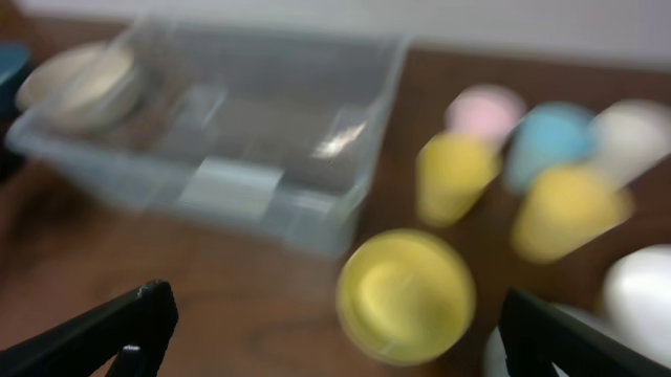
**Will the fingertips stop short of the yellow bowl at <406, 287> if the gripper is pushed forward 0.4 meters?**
no

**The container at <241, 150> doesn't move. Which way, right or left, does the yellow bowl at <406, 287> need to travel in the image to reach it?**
left

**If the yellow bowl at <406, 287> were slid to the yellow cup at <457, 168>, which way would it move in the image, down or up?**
up

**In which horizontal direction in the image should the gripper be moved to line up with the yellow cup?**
right

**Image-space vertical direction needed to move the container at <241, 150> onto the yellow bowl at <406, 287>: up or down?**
down

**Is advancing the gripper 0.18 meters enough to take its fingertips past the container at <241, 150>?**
no

